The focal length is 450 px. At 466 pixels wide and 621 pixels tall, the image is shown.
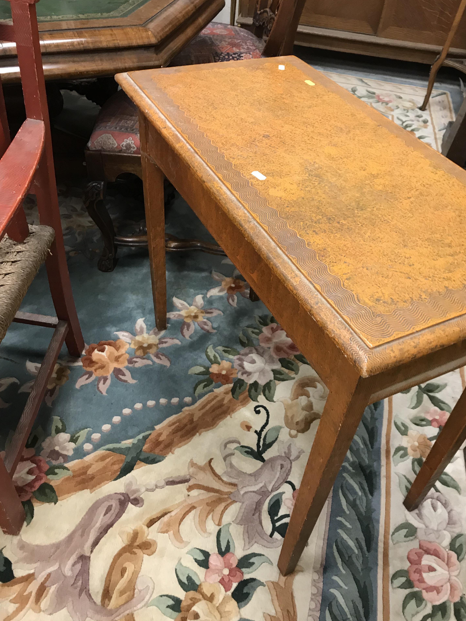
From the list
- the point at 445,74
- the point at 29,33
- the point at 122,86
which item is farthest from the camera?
the point at 445,74

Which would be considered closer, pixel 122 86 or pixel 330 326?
pixel 330 326

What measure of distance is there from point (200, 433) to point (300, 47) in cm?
317

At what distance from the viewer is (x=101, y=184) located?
4.62 feet

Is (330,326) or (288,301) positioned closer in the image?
(330,326)

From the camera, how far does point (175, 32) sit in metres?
1.34

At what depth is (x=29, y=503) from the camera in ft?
3.39

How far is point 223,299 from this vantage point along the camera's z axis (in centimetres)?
157

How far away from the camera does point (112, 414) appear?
1.21 m

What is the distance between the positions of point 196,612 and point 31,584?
34 cm

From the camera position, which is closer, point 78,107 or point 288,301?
point 288,301

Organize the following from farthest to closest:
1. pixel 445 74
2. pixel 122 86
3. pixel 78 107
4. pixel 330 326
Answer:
1. pixel 445 74
2. pixel 78 107
3. pixel 122 86
4. pixel 330 326

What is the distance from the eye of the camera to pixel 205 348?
1.40 m

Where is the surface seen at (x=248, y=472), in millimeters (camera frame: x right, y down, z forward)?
(39, 402, 1116)

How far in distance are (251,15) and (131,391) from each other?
115 inches

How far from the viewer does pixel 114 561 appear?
0.95m

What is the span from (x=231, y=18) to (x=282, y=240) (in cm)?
289

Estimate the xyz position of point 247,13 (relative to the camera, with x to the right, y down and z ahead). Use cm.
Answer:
(10, -204, 308)

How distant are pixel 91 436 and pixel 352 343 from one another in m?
0.88

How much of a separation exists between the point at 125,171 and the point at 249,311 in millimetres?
597

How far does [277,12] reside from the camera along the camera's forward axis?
50.7 inches

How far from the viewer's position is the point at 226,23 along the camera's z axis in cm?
312

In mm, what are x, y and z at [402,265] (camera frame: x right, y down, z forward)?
(223, -59, 589)
